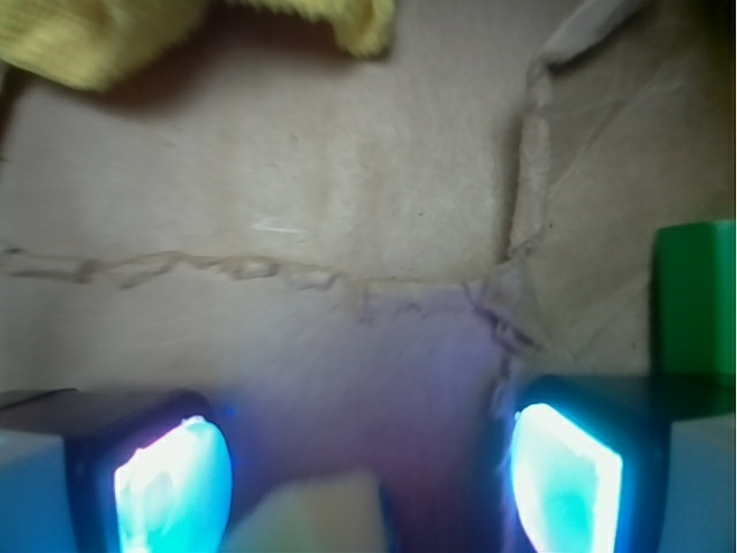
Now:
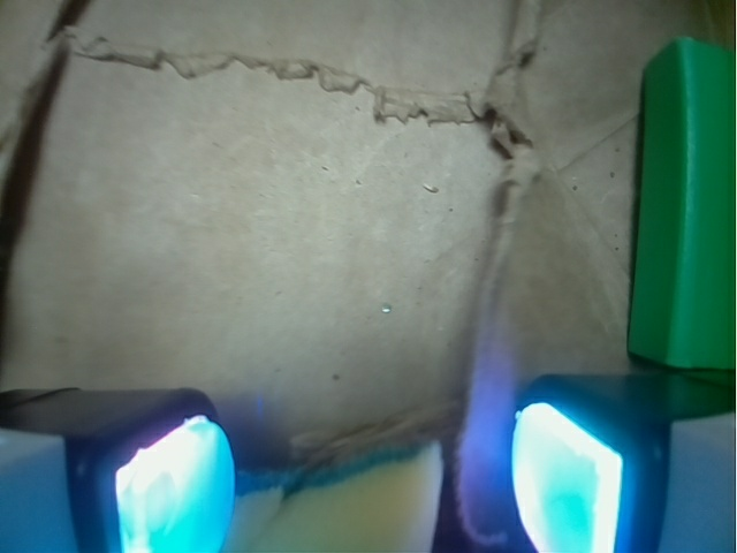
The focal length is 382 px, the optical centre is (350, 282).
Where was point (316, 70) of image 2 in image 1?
[280, 268]
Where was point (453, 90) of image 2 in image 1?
[446, 272]
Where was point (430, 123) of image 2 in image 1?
[423, 316]
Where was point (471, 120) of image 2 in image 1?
[471, 310]
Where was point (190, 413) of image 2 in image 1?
on the gripper
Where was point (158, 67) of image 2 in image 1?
[84, 276]
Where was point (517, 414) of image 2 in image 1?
on the gripper
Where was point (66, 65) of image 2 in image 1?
out of view
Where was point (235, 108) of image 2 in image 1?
[188, 322]
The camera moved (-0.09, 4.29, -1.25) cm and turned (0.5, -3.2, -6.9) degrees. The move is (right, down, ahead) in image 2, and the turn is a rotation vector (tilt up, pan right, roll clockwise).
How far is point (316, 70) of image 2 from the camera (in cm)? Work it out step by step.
Same point in image 1: (280, 268)
Lens distortion: small
Without the rotation = (280, 268) rotated by (-0.5, 3.2, 6.9) degrees = (304, 264)
Parallax in y = 264 − 70 = 194 px
Pixels from centre = 264 − 282 = -18 px
Depth = (focal length × move down − pixels from centre × move ahead) ÷ parallax = (382 × 4.29 − (-18) × (-1.25)) ÷ 194 = (1638.78 − 22.5) ÷ 194 = 1616.28 ÷ 194 = 8.3 cm
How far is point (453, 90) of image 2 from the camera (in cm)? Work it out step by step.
Same point in image 1: (446, 272)
Lens distortion: small
Without the rotation = (446, 272) rotated by (-0.5, 3.2, 6.9) degrees = (469, 288)
Parallax in y = 288 − 90 = 198 px
Pixels from centre = 288 − 282 = 6 px
Depth = (focal length × move down − pixels from centre × move ahead) ÷ parallax = (382 × 4.29 − 6 × (-1.25)) ÷ 198 = (1638.78 − (-7.5)) ÷ 198 = 1646.28 ÷ 198 = 8.3 cm
